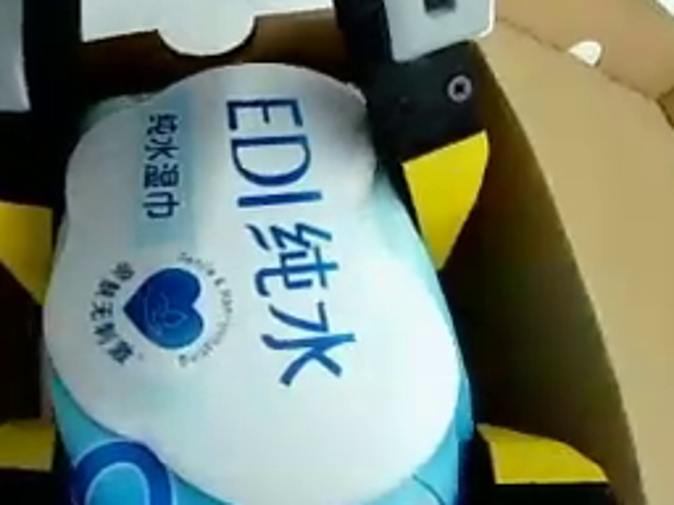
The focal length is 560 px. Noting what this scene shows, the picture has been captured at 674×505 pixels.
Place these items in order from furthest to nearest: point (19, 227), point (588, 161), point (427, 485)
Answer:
point (588, 161)
point (19, 227)
point (427, 485)

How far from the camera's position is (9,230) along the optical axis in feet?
0.362

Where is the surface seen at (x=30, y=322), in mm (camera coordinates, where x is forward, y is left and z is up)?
(160, 98, -26)

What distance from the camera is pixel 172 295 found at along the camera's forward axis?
9.5 cm

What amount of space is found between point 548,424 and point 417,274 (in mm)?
62

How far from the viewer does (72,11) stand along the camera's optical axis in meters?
0.097

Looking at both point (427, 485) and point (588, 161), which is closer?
point (427, 485)

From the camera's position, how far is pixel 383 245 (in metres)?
0.108

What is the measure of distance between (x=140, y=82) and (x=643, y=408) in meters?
0.161

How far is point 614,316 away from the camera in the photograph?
0.122 meters

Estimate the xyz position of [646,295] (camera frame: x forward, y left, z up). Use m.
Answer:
(0.137, -0.086, -0.015)

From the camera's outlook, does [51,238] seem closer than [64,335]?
No

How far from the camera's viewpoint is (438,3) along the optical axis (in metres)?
0.096

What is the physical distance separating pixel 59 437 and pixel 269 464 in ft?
0.130

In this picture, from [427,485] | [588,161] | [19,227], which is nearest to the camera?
[427,485]

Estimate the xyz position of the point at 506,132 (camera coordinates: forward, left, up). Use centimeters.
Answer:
(14.5, -4.7, 3.1)

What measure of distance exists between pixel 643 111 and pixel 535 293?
137 millimetres

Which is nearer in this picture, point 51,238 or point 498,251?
point 51,238

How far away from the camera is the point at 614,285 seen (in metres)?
0.129

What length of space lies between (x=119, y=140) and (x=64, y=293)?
0.036m

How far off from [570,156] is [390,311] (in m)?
0.081

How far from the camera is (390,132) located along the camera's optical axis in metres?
0.111

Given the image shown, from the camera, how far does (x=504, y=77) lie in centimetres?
14.6
